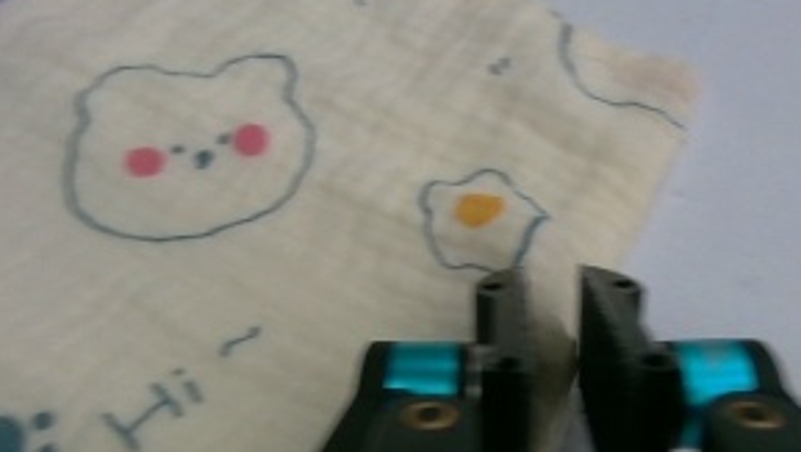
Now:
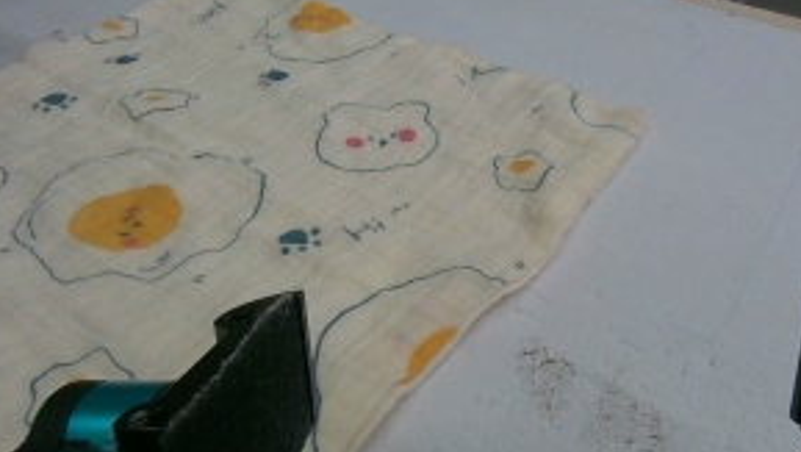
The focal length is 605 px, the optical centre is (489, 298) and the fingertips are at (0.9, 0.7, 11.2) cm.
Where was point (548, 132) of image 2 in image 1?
[524, 123]
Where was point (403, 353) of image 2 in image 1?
out of view
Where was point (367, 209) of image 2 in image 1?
[165, 348]
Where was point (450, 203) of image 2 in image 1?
[345, 320]
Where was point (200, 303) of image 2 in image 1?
out of view
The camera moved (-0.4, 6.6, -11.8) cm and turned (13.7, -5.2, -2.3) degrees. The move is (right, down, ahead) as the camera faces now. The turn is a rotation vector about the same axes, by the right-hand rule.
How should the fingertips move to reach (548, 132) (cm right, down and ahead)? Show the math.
In image 1: (524, 123)
Lens distortion: small
With the camera's turn undone = (524, 123) rotated by (-13.7, 5.2, 2.3) degrees = (581, 274)
Parallax in y = 274 - 132 = 142 px
Pixels from centre = 274 - 298 = -24 px
Depth = (focal length * move down - pixels from centre * move ahead) / parallax = (605 * 6.6 - (-24) * (-11.8)) / 142 = (3993 - 283.2) / 142 = 3709.8 / 142 = 26.1 cm
Right of the camera = (x - centre x) * depth / focal length = (548 - 489) * 26.1 / 605 = 2.5 cm
Down from the camera = (y - centre y) * depth / focal length = (132 - 298) * 26.1 / 605 = -7.2 cm
Offset = (right, down, depth) - fingertips = (2.5, -7.2, 26.1) - (0.9, 0.7, 11.2) = (1.6, -7.9, 14.9) cm
If I closed now, would that point be between the fingertips? no
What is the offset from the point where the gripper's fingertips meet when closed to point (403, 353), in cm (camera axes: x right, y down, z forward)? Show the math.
In image 1: out of view, so can't triangulate
Depth by eye ≈ 18.1 cm
Right of the camera = (x - centre x) * depth / focal length = (403 - 489) * 18.1 / 605 = -2.6 cm
Down from the camera = (y - centre y) * depth / focal length = (353 - 298) * 18.1 / 605 = 1.6 cm
Offset = (right, down, depth) - fingertips = (-2.6, 1.6, 18.1) - (0.9, 0.7, 11.2) = (-3.5, 0.9, 6.9) cm
If I closed now, would that point be between the fingertips? no
